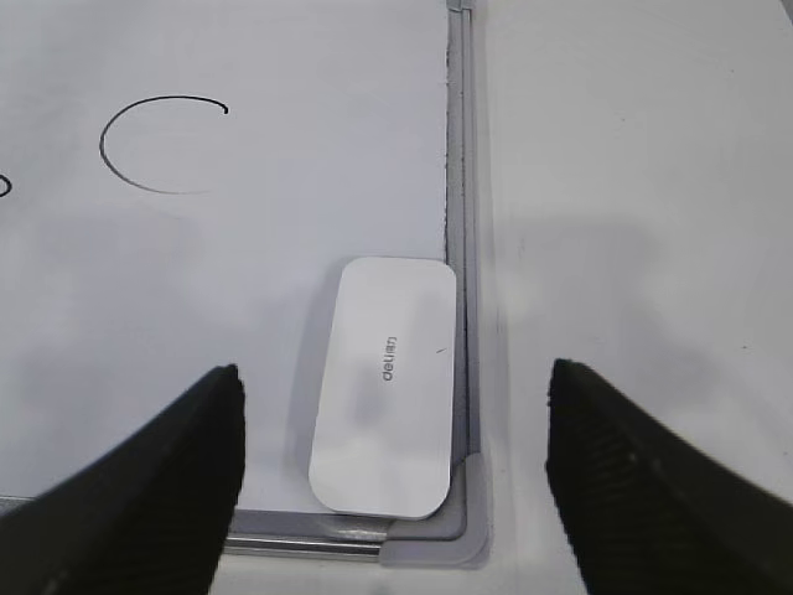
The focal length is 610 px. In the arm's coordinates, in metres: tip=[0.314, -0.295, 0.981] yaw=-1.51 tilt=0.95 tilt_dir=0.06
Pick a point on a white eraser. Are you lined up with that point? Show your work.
White eraser: pixel (384, 384)
Spot straight below the gripper: (387, 521)
Gap right in the picture ≈ 0.000 m
Gap up in the picture ≈ 0.058 m
Picture right, in the arm's axes = (cos(yaw), sin(yaw)) = (cos(-1.51), sin(-1.51)) = (0.061, -0.998)
Picture up, in the arm's axes = (-sin(yaw), cos(yaw)) = (0.998, 0.061)
Move = gap right × picture right + gap up × picture up = 0.000 × (0.061, -0.998) + 0.058 × (0.998, 0.061) = (0.058, 0.004) m
Target = tip + move = (0.314, -0.295) + (0.058, 0.004) = (0.372, -0.291) m
Length of the move = √(0.058² + 0.004²) = 0.058 m
Lined up (within 0.02 m)? 0.058 ≥ 0.02, so no
